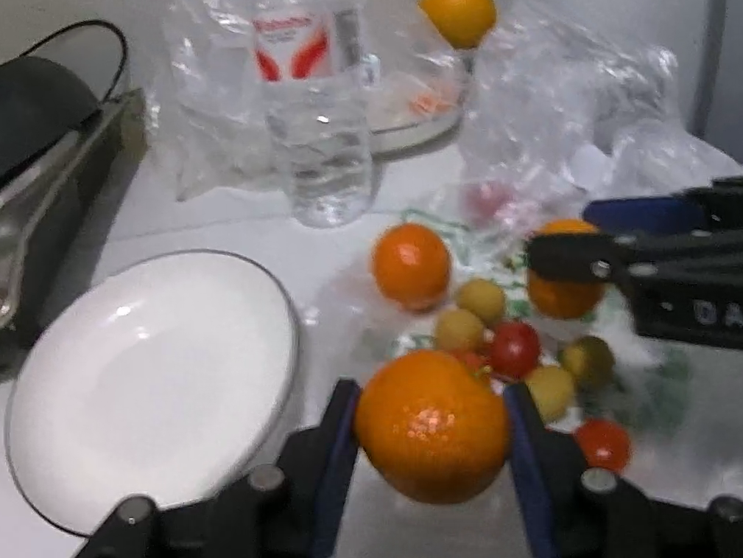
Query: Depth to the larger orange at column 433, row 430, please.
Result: roughly 9.2 cm
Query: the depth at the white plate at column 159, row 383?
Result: roughly 20.4 cm
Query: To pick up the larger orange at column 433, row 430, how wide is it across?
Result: roughly 3.7 cm
